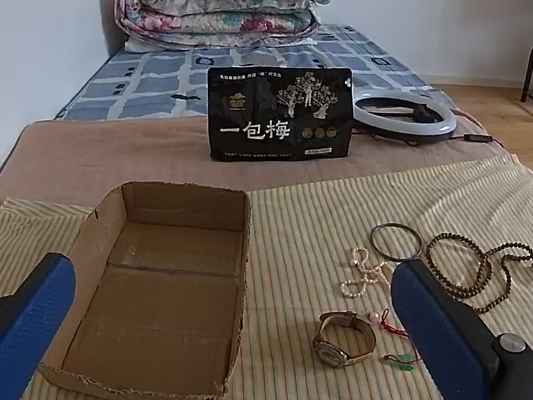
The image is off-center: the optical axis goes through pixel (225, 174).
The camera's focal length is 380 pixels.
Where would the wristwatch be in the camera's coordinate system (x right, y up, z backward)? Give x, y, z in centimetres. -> [9.2, -18.6, -30.8]
